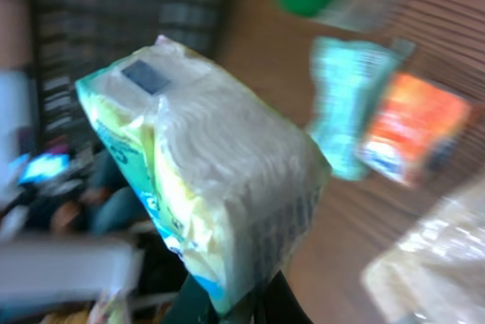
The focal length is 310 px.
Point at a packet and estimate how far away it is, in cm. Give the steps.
Pixel: (420, 118)
Edges: (391, 179), (436, 86)
Span in pixels = sqrt((436 - 391)^2 + (179 - 86)^2) = 103 px
Physical span: about 7.3 cm
Distance = focal length * physical span / span in pixels = 310 * 7.3 / 103 = 22.0 cm
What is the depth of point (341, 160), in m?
0.261
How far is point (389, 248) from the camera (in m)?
0.263
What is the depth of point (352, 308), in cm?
29.7
